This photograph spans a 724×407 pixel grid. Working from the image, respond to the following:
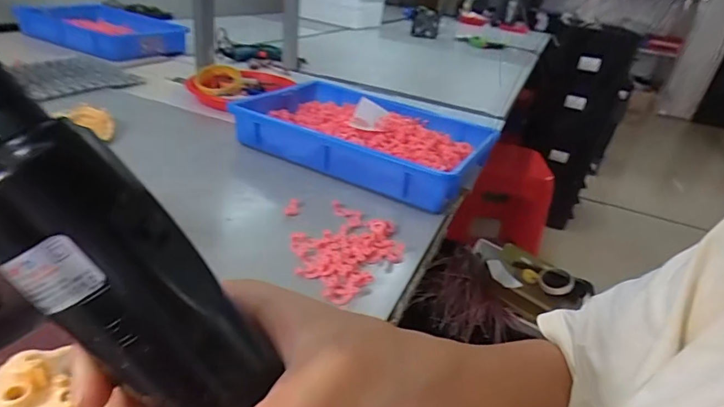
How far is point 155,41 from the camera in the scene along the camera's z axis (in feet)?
3.816

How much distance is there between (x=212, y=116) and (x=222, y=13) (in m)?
1.965

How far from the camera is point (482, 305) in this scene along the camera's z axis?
1.208 meters

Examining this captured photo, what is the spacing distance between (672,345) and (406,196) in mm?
367

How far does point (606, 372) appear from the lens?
265 millimetres

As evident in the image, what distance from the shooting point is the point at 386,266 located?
0.465m

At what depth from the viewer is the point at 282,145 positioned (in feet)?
2.130

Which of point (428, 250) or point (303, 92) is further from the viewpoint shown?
point (303, 92)

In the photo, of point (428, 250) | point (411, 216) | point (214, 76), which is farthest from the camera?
point (214, 76)

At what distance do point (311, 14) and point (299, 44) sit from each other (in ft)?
1.882

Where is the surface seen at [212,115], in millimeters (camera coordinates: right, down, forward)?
(-271, -159, 803)

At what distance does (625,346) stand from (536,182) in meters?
1.527

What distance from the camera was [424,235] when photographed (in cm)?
53.1

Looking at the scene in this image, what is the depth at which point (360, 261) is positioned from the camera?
458 millimetres

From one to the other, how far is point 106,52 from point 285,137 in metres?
0.724

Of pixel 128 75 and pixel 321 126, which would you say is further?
pixel 128 75

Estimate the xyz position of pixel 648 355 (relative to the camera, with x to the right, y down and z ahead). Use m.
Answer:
(0.157, 0.084, 0.243)

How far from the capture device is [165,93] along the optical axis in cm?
89.3

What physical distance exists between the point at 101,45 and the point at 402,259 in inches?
39.31

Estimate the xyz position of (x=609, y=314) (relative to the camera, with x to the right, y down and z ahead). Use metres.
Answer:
(0.163, 0.073, 0.291)

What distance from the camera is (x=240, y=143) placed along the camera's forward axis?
692 mm

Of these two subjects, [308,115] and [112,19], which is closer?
[308,115]

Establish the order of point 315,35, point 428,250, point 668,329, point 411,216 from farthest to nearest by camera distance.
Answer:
point 315,35 > point 411,216 > point 428,250 > point 668,329
